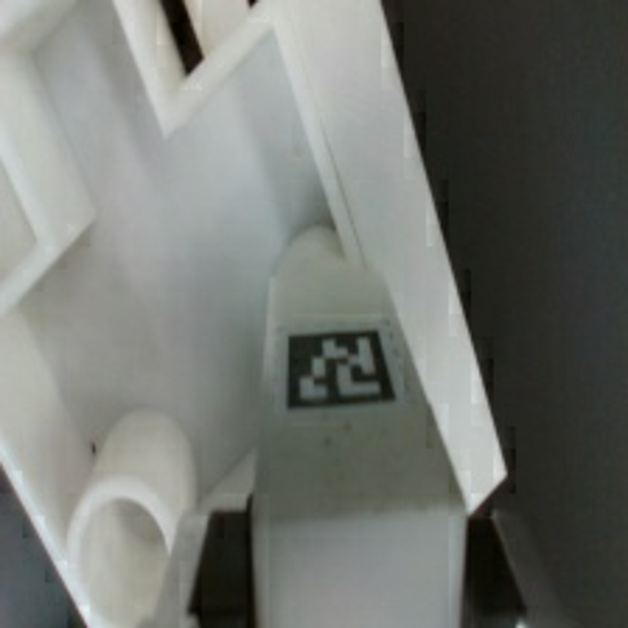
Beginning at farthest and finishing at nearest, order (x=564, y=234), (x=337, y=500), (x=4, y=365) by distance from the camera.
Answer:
(x=564, y=234) > (x=4, y=365) > (x=337, y=500)

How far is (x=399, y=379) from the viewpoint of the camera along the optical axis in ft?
0.27

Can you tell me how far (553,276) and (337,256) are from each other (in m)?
0.09

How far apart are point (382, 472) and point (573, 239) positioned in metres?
0.12

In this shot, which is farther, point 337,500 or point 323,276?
point 323,276

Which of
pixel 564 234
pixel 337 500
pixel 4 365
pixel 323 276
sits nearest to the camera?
pixel 337 500

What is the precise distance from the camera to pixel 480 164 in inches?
5.82

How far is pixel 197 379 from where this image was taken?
0.15 meters

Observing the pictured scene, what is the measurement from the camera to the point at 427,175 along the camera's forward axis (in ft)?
0.48

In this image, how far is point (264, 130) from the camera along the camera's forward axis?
0.14 metres

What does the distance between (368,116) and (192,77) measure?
45 mm

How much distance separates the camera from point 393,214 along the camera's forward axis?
118 mm

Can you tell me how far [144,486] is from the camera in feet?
0.41

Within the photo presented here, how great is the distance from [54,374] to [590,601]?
21.0 cm

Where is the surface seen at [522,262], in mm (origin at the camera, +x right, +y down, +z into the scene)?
(71, -9, 155)

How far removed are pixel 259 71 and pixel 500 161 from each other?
3.18 inches

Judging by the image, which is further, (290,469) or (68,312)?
(68,312)

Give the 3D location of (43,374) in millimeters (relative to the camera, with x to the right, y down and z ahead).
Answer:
(-88, 12, 142)

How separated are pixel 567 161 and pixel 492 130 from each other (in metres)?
0.03

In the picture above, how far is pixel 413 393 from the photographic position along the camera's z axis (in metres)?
0.08

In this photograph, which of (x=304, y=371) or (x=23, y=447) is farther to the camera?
(x=23, y=447)

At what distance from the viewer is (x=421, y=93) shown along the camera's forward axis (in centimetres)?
14.2

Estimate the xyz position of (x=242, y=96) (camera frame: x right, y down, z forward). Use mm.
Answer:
(-23, -36, 135)
